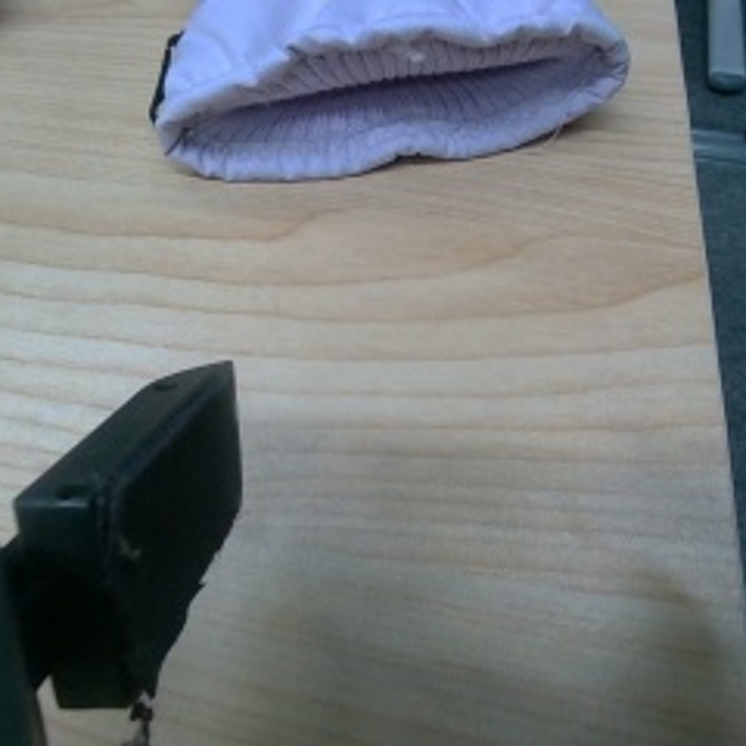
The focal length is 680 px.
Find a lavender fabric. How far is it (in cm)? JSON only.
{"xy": [315, 85], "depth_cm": 15.6}
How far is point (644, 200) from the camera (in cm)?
17.1
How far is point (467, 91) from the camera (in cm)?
17.3
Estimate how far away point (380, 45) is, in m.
0.152
